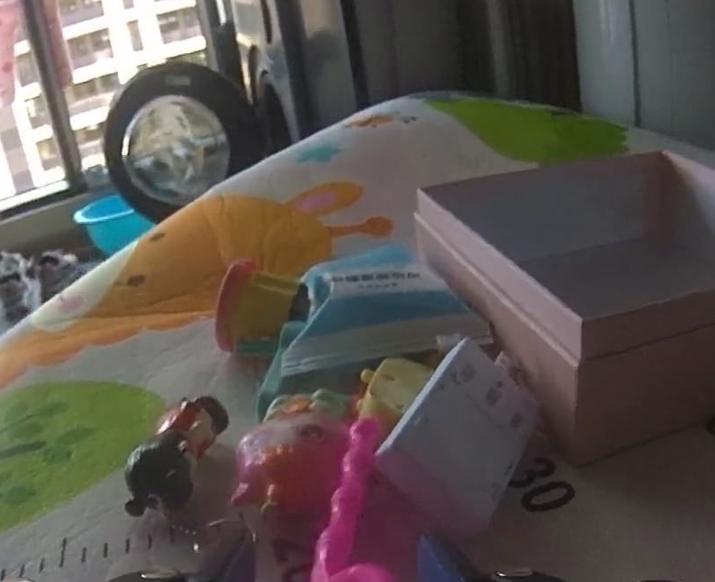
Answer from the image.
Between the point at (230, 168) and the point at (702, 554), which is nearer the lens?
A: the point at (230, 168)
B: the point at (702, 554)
B: the point at (702, 554)
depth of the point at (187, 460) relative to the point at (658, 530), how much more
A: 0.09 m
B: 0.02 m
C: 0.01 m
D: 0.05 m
D: 0.05 m
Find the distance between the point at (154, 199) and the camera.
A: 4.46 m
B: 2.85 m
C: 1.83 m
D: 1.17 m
C: 1.83 m
